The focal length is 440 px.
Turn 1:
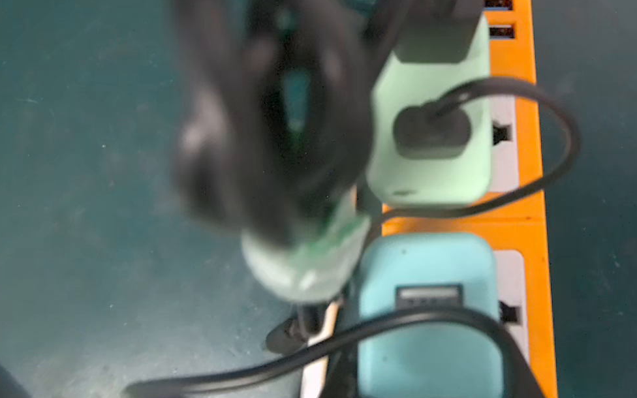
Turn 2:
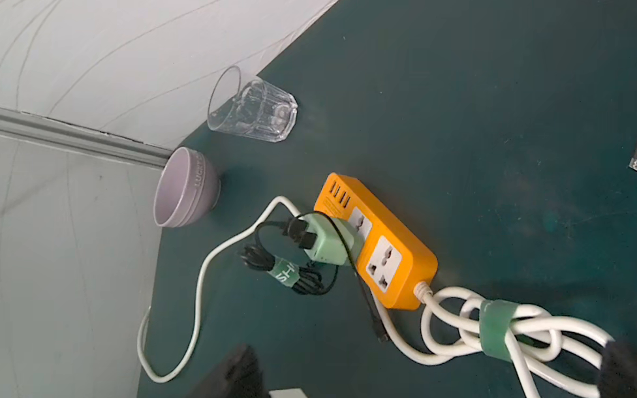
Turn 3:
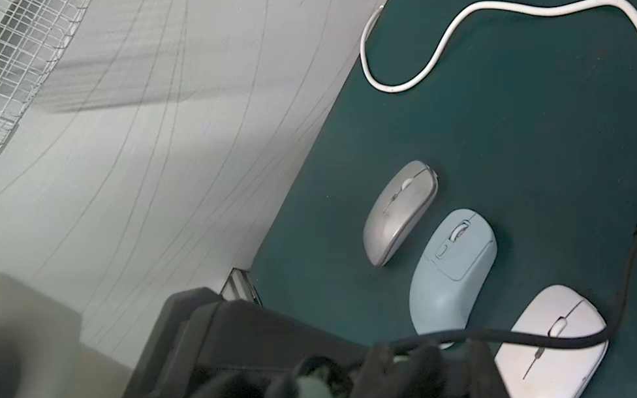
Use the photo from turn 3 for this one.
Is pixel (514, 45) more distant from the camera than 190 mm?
yes
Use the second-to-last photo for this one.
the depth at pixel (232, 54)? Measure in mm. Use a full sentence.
The depth at pixel (232, 54) is 729 mm.
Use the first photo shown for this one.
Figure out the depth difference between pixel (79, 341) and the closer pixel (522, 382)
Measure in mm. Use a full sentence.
Compared with pixel (522, 382), pixel (79, 341) is farther from the lens by 123 mm.
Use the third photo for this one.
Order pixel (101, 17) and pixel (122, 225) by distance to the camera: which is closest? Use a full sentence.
Comparing pixel (101, 17) with pixel (122, 225), the nearer to the camera is pixel (101, 17).
